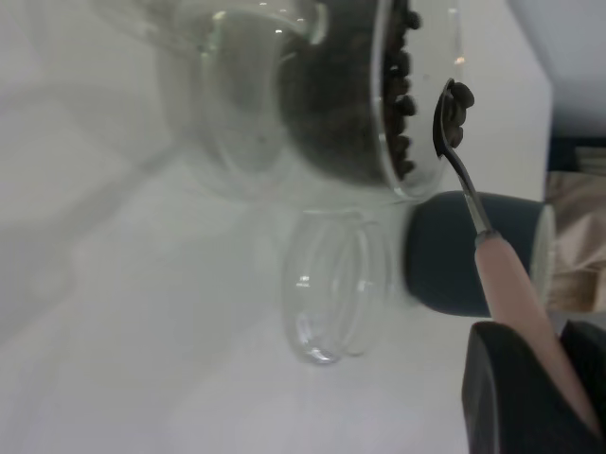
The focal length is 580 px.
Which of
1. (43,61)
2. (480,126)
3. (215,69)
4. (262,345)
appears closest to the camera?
(43,61)

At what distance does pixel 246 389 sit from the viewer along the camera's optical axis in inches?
10.86

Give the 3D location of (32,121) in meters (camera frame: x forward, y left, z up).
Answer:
(0.174, 0.082, 0.033)

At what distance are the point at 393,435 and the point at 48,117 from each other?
34.6 cm

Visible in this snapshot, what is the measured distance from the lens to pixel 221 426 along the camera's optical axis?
262 mm

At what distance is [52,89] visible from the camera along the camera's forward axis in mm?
178

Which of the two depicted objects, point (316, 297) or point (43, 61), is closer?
point (43, 61)

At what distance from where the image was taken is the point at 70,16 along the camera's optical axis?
18.1cm

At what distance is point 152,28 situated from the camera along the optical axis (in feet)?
0.688

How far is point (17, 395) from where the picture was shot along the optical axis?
17.6 cm

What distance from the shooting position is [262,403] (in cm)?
28.9

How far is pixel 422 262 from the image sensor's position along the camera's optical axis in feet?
1.310

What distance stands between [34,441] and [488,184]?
0.506 metres

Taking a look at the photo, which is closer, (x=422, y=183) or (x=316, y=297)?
(x=422, y=183)

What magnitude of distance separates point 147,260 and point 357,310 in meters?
0.180

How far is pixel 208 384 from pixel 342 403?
0.132 m

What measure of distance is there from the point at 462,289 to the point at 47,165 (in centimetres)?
28.3

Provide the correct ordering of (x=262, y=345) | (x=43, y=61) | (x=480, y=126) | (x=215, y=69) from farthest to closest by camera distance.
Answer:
(x=480, y=126), (x=262, y=345), (x=215, y=69), (x=43, y=61)

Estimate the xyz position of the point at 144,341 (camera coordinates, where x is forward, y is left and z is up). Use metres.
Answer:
(0.218, 0.062, -0.041)

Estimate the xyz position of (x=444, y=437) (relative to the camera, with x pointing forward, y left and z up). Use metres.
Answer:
(0.540, -0.125, -0.189)

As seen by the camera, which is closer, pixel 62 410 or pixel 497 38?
pixel 62 410

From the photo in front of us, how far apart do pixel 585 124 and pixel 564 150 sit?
133mm

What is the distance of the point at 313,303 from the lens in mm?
321
